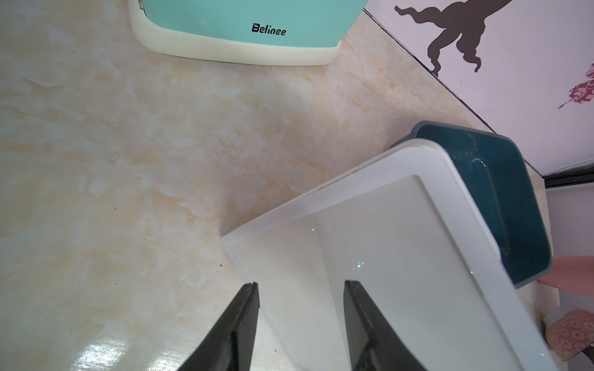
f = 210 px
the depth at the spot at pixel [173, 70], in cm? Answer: roughly 24.6 centimeters
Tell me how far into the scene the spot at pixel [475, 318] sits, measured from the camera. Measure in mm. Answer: roughly 88 millimeters
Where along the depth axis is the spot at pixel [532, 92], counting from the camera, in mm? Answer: roughly 512 millimeters
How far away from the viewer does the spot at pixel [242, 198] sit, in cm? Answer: roughly 25.0 centimeters
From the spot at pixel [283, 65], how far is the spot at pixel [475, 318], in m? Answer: roughly 0.316 meters
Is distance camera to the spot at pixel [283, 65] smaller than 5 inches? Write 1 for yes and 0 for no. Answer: 0
